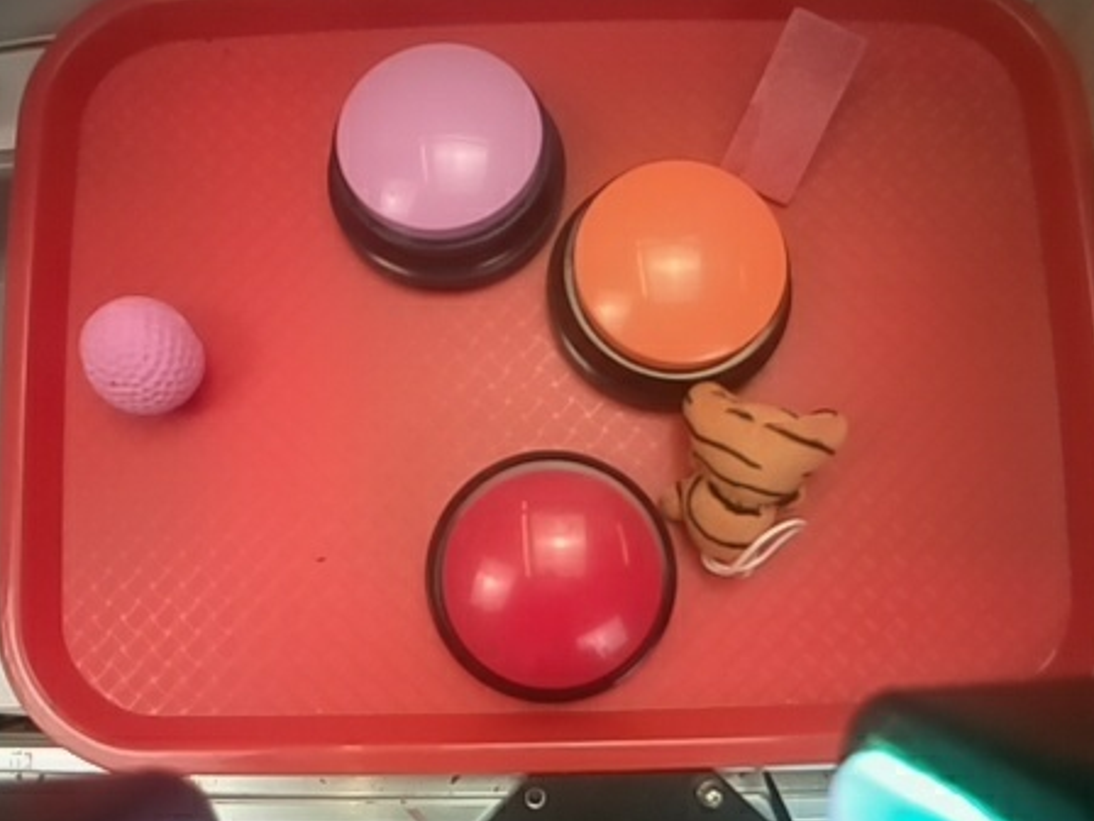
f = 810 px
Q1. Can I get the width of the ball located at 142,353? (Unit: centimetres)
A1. Probably around 4.0 cm.

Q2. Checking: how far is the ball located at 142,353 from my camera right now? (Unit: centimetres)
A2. It's 26.5 cm away.

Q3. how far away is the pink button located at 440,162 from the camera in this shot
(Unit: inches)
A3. 10.5 in, roughly.

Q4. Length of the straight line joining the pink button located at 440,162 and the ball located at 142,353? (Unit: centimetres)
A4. approx 11.9 cm

